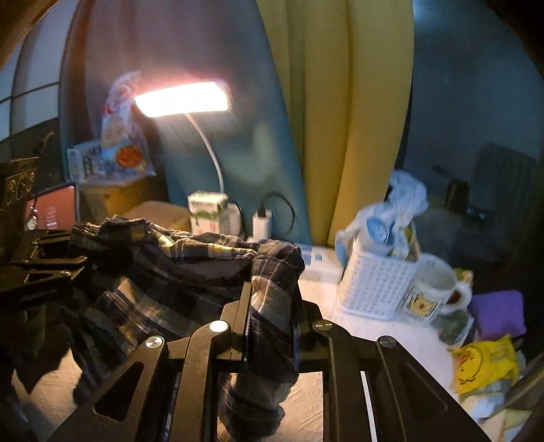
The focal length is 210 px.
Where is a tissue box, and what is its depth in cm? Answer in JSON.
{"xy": [208, 207], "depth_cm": 35.3}
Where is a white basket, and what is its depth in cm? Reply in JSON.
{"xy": [374, 283], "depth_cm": 23.7}
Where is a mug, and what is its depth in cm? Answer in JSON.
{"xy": [433, 283], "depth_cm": 22.4}
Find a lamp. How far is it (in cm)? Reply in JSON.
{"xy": [189, 99], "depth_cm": 22.0}
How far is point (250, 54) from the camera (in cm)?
19.0
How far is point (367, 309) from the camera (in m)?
0.261
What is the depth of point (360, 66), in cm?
16.5
